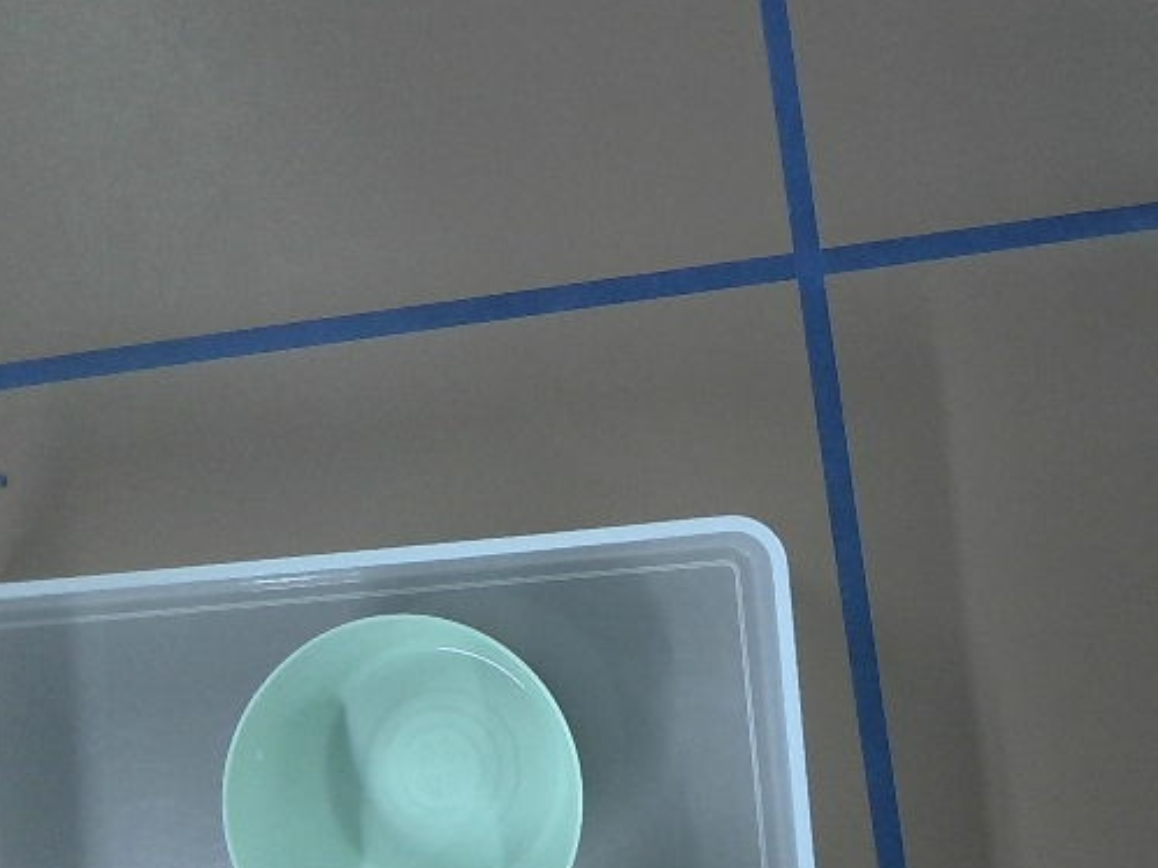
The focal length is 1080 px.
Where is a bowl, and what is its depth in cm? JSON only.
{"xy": [402, 764], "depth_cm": 39.5}
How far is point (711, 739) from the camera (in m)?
0.39
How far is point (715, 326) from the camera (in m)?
0.40
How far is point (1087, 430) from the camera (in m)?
0.39
